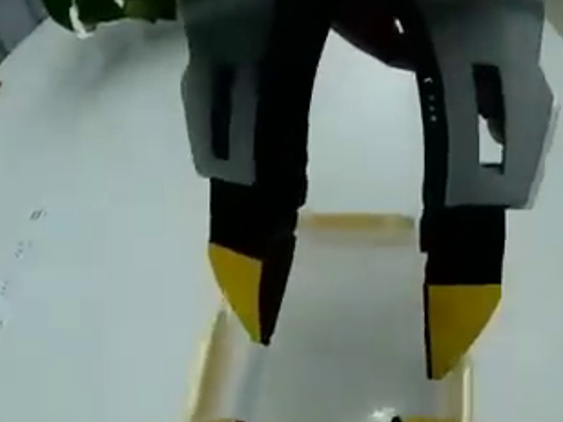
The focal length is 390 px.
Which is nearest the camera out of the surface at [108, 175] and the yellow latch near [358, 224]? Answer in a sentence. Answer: When the surface at [108, 175] and the yellow latch near [358, 224] are compared by distance to the camera, the closer is the yellow latch near [358, 224].
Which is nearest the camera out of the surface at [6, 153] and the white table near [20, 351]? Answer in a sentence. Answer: When the surface at [6, 153] and the white table near [20, 351] are compared by distance to the camera, the closer is the white table near [20, 351].
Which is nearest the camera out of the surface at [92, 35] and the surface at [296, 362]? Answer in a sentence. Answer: When the surface at [92, 35] and the surface at [296, 362] are compared by distance to the camera, the closer is the surface at [296, 362].
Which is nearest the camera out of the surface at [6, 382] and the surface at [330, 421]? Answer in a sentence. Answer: When the surface at [6, 382] and the surface at [330, 421] are compared by distance to the camera, the closer is the surface at [330, 421].
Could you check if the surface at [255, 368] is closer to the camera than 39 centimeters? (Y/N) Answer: Y.
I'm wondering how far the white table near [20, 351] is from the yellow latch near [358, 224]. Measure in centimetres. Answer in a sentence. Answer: The distance of the yellow latch near [358, 224] from the white table near [20, 351] is about 29.5 centimeters.
